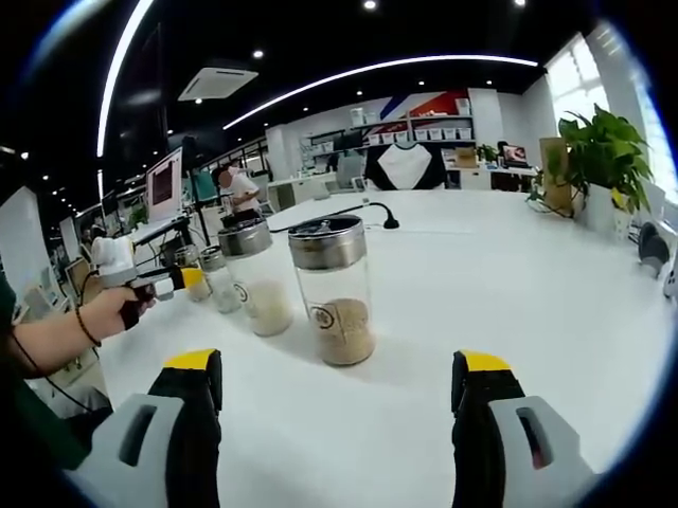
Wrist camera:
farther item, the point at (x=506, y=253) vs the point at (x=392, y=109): point at (x=392, y=109)
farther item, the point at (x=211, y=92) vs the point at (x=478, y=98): point at (x=478, y=98)
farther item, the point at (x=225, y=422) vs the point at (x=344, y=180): point at (x=344, y=180)
